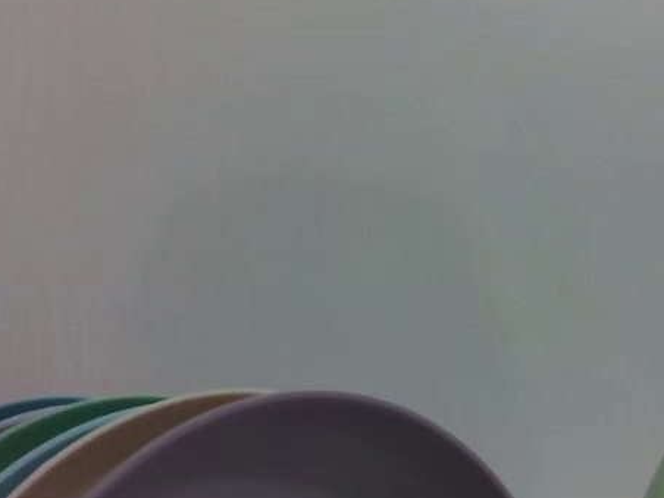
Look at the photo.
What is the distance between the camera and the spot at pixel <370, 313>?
Roughly 47.7 cm

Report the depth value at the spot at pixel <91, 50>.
Roughly 44.0 cm

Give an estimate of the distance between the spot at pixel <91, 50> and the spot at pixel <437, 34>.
Roughly 18.9 cm

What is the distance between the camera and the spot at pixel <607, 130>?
Roughly 54.5 cm

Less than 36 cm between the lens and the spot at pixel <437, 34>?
No

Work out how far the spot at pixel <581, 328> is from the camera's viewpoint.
Roughly 52.3 cm

